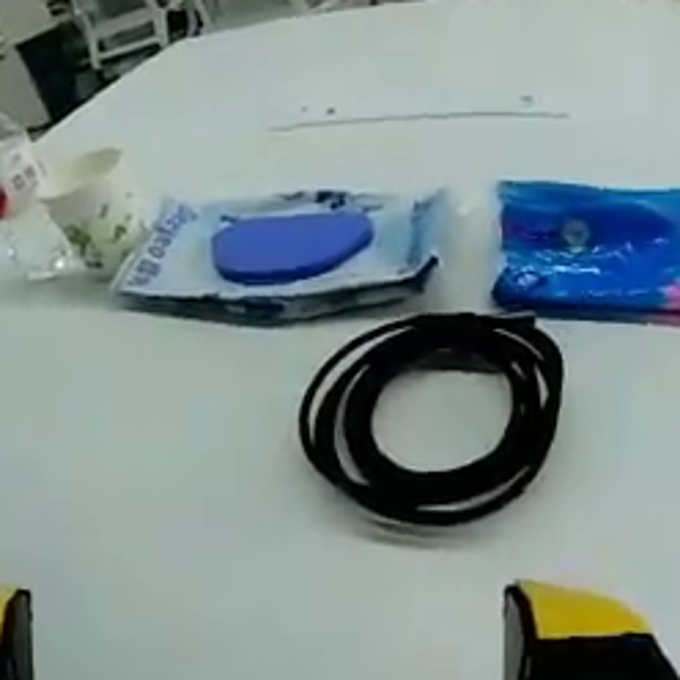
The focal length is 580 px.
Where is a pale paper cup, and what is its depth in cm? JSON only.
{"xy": [91, 196], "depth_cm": 37.1}
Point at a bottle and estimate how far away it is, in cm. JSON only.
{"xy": [6, 174], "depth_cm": 39.1}
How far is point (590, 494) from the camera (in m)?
0.195
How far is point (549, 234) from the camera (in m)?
0.281
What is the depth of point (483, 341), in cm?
25.8
